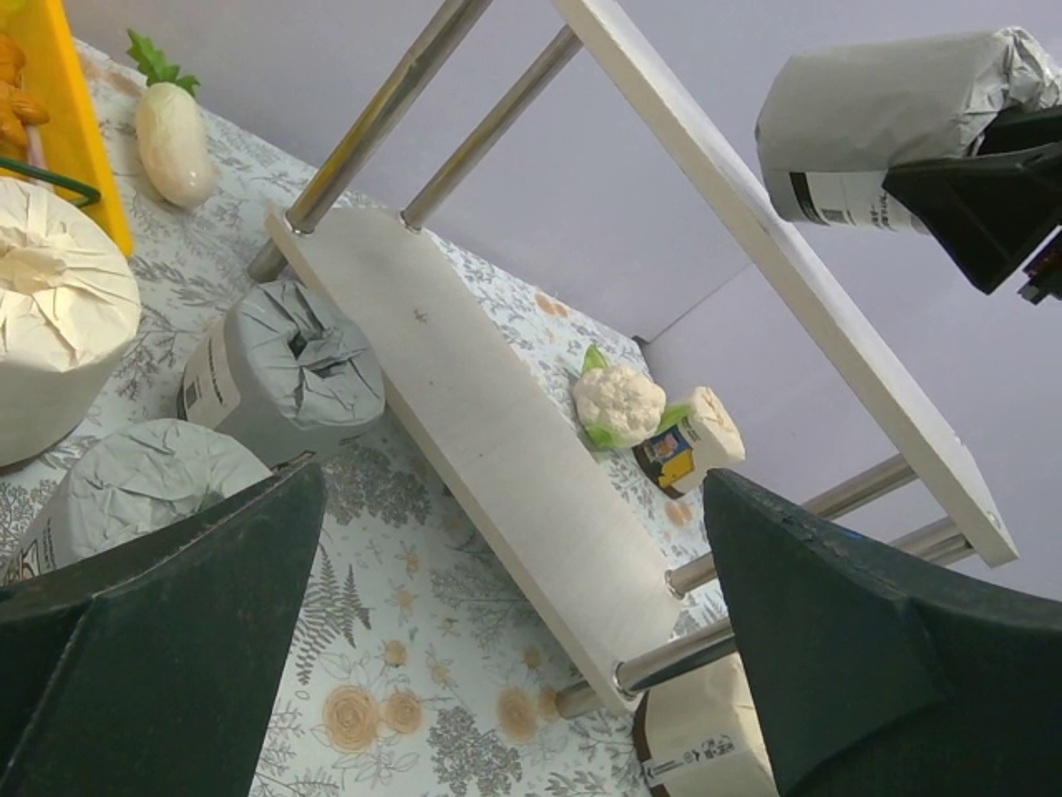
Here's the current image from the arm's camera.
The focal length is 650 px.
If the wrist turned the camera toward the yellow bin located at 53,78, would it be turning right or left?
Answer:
Left.
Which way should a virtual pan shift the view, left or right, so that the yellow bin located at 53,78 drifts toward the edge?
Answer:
Right.
